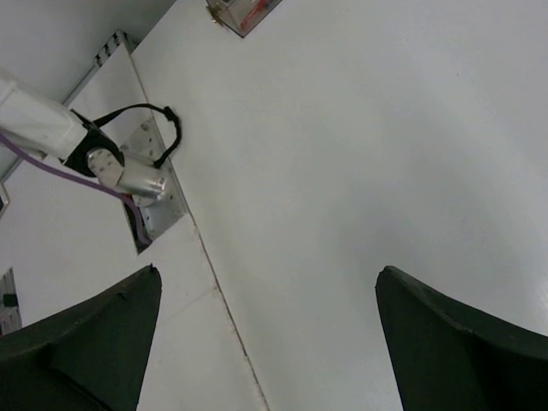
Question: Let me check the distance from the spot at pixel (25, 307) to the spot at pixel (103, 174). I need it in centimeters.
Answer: 47.2 centimeters

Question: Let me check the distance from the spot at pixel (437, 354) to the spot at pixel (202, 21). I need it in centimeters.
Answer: 68.1 centimeters

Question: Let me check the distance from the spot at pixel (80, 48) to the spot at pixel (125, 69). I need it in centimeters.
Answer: 14.5 centimeters

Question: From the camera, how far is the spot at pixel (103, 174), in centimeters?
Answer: 54.8 centimeters

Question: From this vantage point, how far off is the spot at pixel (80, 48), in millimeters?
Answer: 814 millimeters

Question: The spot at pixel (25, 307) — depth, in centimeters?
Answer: 82.0 centimeters

